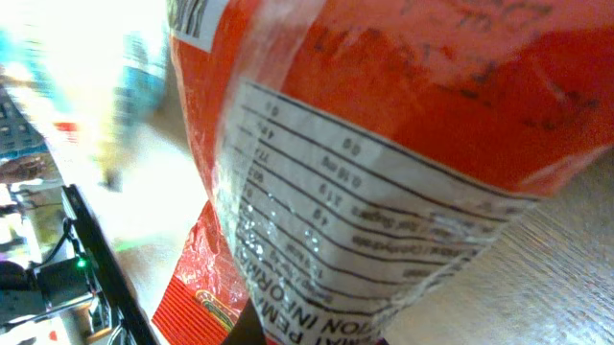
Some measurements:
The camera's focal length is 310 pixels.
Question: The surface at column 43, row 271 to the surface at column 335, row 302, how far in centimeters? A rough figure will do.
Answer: 58

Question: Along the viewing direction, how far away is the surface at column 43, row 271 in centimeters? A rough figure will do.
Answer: 47

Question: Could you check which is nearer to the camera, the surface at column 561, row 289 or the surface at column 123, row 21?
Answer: surface at column 561, row 289

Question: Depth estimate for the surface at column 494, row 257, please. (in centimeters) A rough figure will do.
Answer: 10

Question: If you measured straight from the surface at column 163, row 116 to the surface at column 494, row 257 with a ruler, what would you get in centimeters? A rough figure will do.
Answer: 26

